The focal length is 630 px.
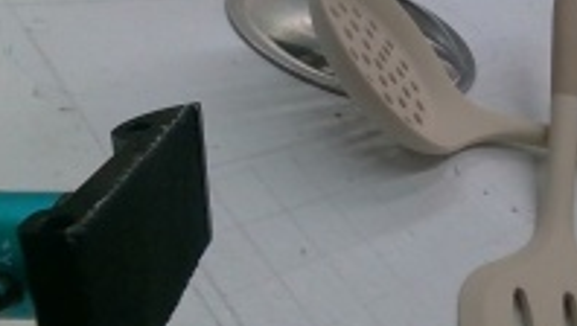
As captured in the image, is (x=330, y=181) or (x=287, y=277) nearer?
(x=287, y=277)

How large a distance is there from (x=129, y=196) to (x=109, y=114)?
18.5 centimetres

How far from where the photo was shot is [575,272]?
24.1 cm

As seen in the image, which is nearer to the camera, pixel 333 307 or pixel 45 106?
pixel 333 307

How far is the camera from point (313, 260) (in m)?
0.22

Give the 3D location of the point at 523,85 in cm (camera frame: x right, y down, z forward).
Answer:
(14.1, -4.6, 36.2)

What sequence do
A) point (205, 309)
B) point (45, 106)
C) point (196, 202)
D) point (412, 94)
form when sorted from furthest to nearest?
point (412, 94) → point (45, 106) → point (205, 309) → point (196, 202)

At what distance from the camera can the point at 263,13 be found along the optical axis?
34.0 centimetres

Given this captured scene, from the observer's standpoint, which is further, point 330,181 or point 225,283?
point 330,181

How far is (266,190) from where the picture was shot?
0.24 m

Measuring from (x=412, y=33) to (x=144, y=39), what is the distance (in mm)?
132

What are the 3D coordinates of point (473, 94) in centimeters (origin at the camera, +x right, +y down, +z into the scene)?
(10.3, -3.8, 33.9)

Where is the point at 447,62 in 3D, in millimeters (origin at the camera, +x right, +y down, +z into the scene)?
(92, -58, 353)

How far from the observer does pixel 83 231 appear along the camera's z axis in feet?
0.23

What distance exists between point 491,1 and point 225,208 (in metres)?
0.32

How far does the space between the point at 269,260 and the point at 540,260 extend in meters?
0.11

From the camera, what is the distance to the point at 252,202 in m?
0.23

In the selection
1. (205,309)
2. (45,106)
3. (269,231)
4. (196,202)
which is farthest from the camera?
(45,106)

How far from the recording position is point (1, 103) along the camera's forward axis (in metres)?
0.25

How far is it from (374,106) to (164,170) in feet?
0.55

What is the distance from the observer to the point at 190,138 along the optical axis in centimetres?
9.5

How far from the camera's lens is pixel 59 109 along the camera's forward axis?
0.822 ft

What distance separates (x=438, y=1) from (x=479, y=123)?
0.541ft
